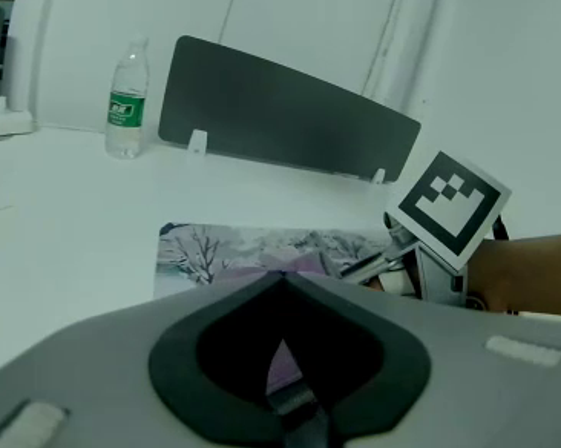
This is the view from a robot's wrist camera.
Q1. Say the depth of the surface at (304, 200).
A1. 18.8 inches

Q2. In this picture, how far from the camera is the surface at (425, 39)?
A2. 23.8 inches

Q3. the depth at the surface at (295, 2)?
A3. 17.4 inches

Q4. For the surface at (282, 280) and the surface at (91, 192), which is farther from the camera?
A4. the surface at (91, 192)

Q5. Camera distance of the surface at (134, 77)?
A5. 11.7 inches

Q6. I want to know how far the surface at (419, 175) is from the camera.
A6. 5.6 inches

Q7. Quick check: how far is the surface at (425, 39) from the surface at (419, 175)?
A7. 36.1 inches

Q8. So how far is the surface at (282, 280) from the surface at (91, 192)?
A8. 12.2 inches

